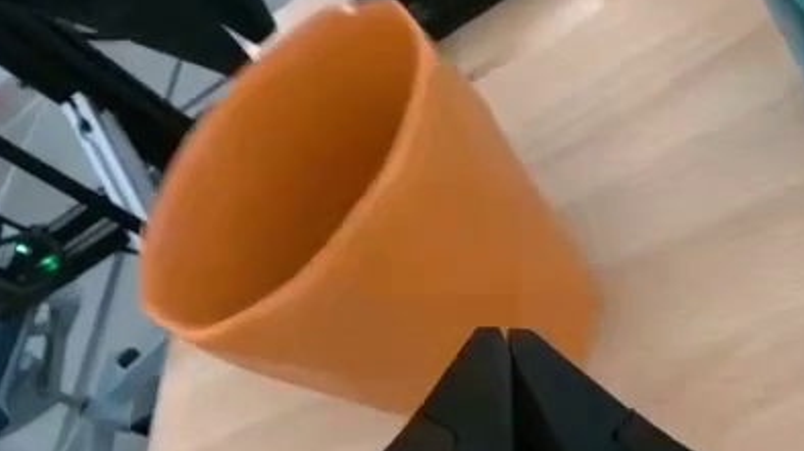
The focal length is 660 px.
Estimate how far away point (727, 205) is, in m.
0.189
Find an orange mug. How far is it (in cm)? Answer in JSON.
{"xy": [356, 235], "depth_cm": 12.1}
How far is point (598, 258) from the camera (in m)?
0.205
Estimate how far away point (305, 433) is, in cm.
23.9
